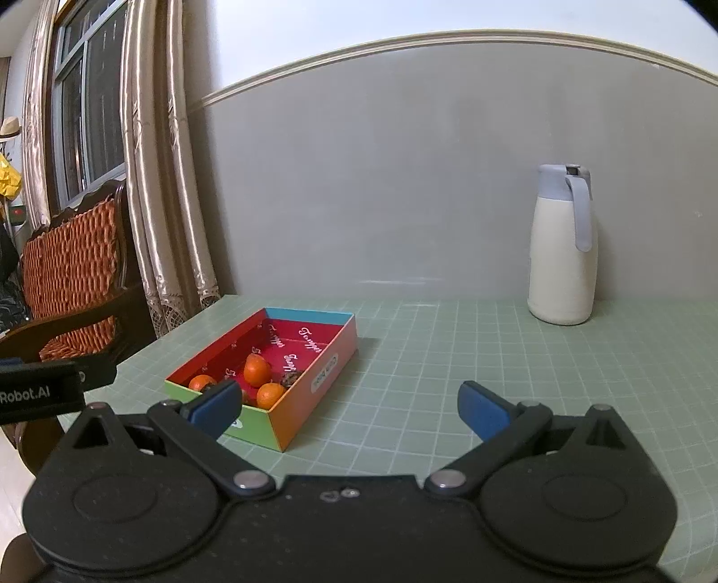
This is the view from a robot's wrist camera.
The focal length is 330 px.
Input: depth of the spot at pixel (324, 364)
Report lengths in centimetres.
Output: The camera is 39.6 centimetres from the spot at pixel (324, 364).
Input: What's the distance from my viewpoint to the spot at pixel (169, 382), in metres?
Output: About 0.346 metres from the camera.
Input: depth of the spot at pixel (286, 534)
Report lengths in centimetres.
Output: I'd estimate 4.3 centimetres.
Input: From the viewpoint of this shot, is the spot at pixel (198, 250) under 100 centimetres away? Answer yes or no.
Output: Yes.
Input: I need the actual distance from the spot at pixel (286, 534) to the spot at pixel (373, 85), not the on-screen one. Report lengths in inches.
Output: ~27.9 inches
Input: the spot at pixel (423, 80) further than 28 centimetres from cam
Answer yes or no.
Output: Yes.
